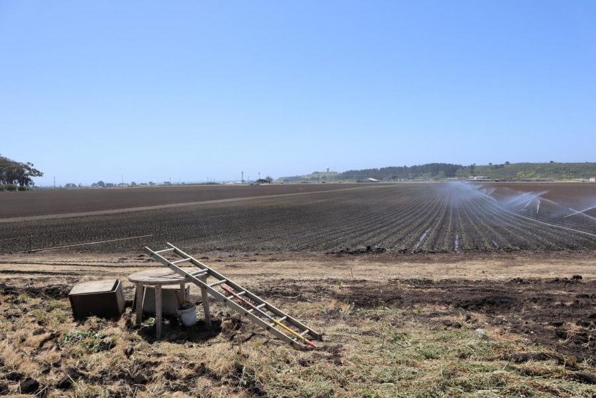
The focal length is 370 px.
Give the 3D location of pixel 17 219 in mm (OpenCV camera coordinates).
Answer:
(-22125, 1593, 29047)

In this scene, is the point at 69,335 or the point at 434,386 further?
the point at 69,335

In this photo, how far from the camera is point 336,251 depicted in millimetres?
14555

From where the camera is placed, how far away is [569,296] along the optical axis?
24.9 ft

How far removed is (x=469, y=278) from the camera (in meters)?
9.77

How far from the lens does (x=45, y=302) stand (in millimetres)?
7523

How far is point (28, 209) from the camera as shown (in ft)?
125

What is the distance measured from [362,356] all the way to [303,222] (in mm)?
19448

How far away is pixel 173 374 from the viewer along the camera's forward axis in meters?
4.57

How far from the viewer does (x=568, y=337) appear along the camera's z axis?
540 centimetres

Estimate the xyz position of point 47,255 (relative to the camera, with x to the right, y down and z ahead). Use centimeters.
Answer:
(-955, 216, 1402)

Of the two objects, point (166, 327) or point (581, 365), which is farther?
point (166, 327)

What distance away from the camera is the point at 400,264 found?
468 inches

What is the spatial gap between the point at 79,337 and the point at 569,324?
25.3ft

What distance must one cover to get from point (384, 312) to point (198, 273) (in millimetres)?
3420

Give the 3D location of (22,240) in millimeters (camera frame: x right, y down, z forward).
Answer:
(-13683, 2053, 18266)

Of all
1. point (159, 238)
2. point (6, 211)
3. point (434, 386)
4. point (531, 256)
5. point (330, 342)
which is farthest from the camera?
point (6, 211)

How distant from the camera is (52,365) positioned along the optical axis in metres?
4.75

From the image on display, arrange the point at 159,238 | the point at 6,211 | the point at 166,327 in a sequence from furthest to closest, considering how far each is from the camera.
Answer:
the point at 6,211 → the point at 159,238 → the point at 166,327

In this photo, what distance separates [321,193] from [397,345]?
205 ft

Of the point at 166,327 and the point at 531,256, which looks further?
the point at 531,256

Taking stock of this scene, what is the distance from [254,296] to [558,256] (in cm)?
1169

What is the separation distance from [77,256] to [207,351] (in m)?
11.3
